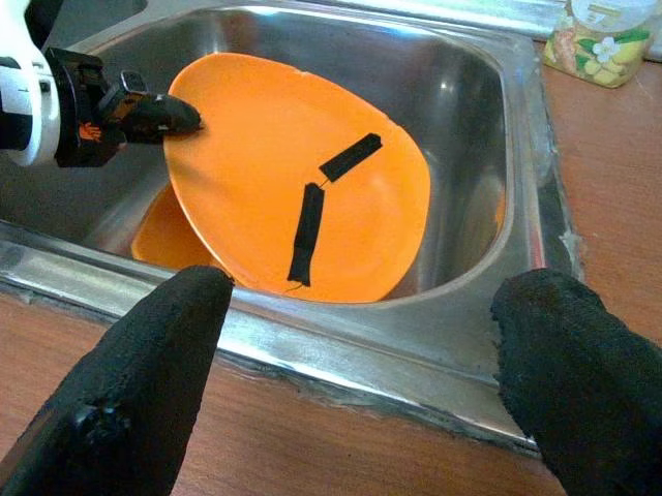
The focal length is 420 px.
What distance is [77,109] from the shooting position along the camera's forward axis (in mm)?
223

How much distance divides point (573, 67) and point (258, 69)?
11.06 inches

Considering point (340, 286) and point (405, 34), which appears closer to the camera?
point (340, 286)

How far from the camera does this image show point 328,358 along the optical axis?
0.15 m

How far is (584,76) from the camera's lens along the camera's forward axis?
0.37 meters

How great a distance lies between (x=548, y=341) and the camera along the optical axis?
3.13 inches

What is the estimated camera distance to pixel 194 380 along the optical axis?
81 millimetres

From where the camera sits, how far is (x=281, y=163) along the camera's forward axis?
33.9cm

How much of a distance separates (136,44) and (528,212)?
0.38 meters

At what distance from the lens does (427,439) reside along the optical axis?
0.13 meters

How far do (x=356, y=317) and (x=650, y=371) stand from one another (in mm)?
107

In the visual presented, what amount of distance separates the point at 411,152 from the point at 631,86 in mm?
205

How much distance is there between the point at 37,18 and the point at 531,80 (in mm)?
349

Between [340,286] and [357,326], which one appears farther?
[340,286]

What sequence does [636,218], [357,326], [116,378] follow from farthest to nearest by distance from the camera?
[636,218]
[357,326]
[116,378]

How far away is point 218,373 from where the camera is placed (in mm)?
147

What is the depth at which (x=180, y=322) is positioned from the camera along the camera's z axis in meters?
0.08

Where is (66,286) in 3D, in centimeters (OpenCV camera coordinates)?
(-10.7, 1.7, 16.9)

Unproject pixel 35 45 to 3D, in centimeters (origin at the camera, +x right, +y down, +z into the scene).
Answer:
(-15.4, -10.5, 21.7)

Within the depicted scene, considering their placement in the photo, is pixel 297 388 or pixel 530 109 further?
pixel 530 109

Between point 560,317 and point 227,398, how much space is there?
4.26 inches

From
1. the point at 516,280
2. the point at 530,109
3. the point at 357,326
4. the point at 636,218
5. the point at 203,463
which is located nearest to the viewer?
the point at 516,280

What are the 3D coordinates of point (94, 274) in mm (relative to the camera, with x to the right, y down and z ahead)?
(-99, 12, 175)
